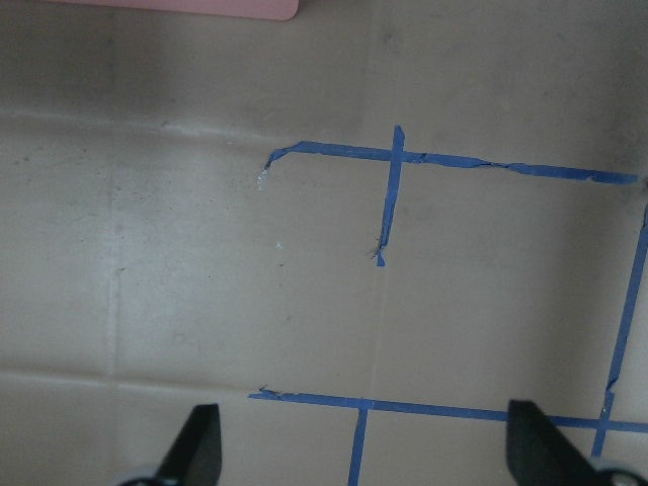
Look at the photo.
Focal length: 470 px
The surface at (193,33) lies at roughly 15.9 inches from the camera.
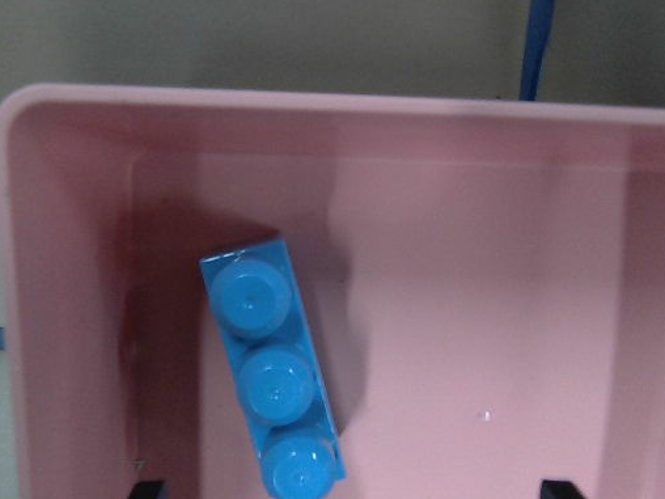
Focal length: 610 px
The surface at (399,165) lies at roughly 9.9 inches from the camera.
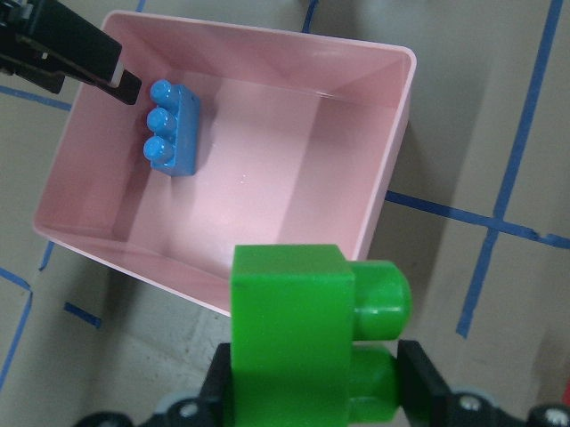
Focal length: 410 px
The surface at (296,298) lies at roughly 4.9 inches from the camera.
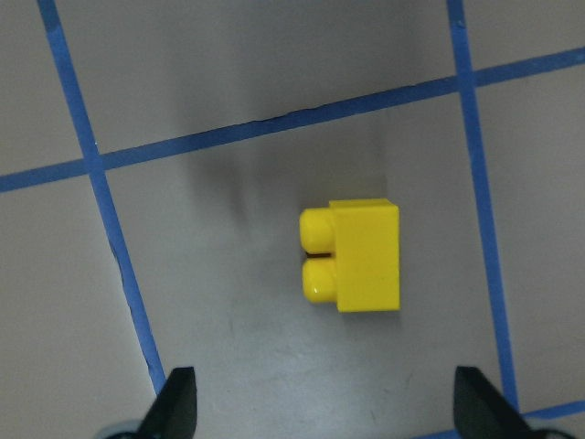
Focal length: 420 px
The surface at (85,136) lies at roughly 10.2 inches from the camera.
